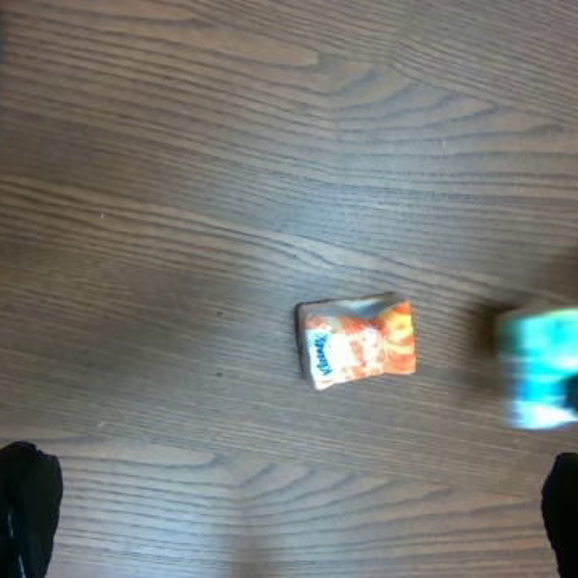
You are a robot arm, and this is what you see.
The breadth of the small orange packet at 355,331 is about 2.9 in.
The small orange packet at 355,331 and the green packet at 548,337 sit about 4.8 in from each other.
